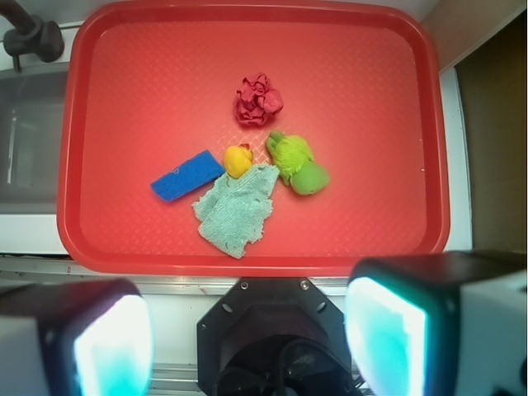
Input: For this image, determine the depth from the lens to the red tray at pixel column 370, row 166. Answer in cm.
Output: 29.3
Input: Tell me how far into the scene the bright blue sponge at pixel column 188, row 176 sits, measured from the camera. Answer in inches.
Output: 10.5
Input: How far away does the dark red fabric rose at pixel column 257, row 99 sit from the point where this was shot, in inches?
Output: 10.3
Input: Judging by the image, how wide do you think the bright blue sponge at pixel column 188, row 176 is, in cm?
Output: 2.7
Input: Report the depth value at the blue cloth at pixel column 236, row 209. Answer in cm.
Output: 25.8
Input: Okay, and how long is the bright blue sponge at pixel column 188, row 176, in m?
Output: 0.069
